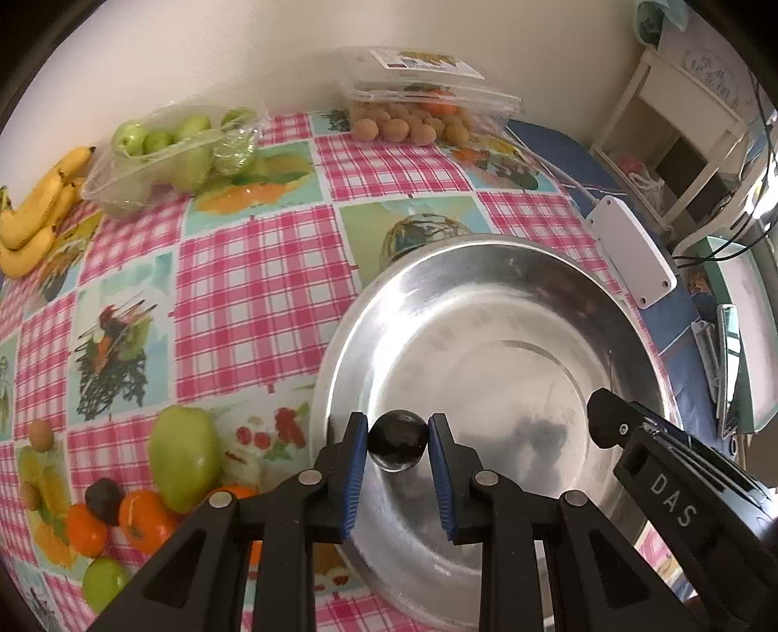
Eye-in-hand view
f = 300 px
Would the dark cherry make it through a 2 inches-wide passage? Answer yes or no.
Yes.
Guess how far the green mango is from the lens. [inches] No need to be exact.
Approx. 4 inches.
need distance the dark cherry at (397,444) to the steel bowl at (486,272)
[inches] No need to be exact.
Approx. 5 inches.
